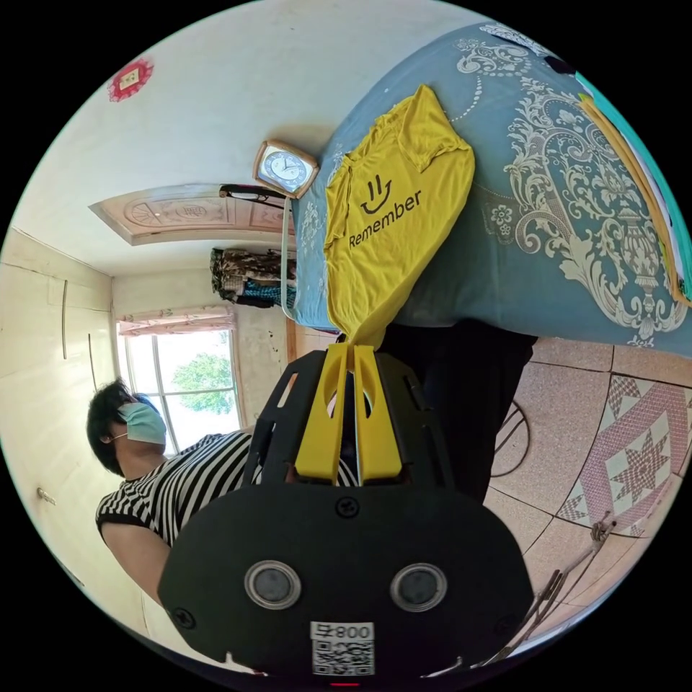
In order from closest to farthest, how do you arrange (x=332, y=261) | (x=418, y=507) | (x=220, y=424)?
(x=418, y=507), (x=332, y=261), (x=220, y=424)

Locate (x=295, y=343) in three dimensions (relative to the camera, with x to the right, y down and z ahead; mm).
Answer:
(-1065, -177, 3978)

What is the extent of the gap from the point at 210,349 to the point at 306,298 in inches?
123.34

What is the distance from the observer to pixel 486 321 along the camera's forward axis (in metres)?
0.345

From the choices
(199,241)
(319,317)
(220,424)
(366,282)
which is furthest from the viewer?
(220,424)

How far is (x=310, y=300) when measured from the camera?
1.145m

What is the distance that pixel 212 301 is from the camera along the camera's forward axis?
119.12 inches

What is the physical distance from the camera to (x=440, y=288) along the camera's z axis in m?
0.409

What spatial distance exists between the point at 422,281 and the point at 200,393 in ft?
14.286

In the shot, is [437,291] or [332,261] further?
[332,261]

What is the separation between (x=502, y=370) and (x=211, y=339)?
4.080 metres

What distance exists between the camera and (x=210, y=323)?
3015 millimetres

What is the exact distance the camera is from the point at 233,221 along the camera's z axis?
1.827 meters

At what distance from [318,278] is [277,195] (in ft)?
3.476

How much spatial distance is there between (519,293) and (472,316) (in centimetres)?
11.5

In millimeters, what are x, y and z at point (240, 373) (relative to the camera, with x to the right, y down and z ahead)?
(-2050, 396, 3513)

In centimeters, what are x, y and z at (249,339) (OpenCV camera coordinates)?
(-183.3, -23.0, 350.0)

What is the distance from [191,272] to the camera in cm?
274.1

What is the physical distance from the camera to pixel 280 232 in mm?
2324

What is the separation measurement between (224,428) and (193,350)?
1.756 meters

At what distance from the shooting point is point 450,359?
390mm

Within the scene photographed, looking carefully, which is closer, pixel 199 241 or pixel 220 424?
pixel 199 241

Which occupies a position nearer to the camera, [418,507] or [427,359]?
[418,507]
